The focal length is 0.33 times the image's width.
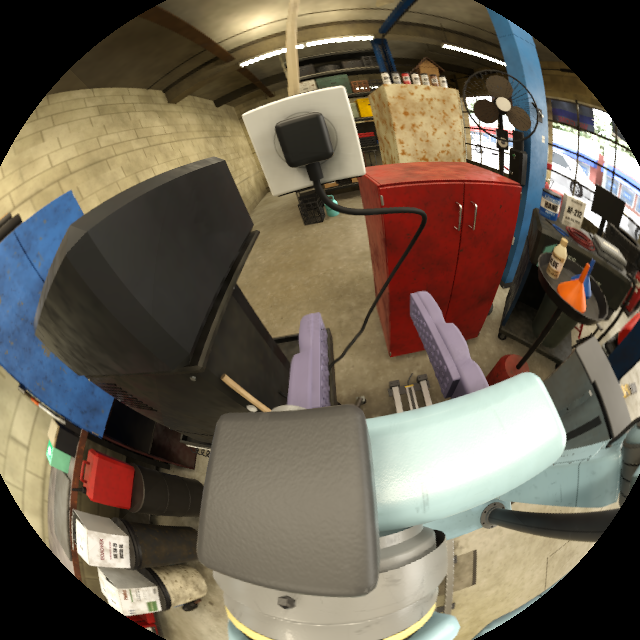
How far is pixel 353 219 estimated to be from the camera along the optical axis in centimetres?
333.1

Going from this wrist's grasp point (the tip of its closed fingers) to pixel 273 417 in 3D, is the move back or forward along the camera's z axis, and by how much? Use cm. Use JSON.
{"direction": "back", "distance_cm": 8.2}

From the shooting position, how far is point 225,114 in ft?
13.141

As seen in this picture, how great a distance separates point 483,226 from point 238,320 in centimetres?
108.2

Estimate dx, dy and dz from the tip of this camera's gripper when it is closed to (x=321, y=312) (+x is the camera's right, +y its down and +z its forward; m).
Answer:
(0.012, -0.073, 1.919)

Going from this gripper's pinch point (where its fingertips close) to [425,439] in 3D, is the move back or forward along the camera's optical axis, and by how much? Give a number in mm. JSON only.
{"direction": "back", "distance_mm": 76}

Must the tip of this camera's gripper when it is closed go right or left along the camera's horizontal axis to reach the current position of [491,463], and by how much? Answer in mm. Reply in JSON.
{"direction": "right", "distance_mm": 39}

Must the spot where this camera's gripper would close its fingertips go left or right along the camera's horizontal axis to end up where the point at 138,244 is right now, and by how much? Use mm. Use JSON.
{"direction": "left", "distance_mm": 135}

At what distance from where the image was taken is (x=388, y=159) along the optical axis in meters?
1.226

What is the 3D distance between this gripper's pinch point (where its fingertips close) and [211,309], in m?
0.156

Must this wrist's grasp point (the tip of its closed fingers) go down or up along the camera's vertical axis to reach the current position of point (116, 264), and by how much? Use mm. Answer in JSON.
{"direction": "up", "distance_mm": 37}

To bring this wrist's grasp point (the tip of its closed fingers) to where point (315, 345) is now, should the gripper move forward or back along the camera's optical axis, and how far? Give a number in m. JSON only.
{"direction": "back", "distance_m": 0.022}

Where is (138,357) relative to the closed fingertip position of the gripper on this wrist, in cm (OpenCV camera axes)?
(-15.8, 3.1, 1.6)

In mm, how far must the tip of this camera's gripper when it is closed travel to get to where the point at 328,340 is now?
616

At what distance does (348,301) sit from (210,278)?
6.198ft

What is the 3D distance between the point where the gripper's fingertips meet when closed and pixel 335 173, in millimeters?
127

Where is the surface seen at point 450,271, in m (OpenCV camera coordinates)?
(0.667, -0.248, 0.934)

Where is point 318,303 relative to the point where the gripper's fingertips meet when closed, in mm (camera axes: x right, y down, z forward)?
(-18, -166, 2015)

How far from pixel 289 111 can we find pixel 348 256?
2575 mm

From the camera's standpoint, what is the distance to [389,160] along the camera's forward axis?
3.986 feet
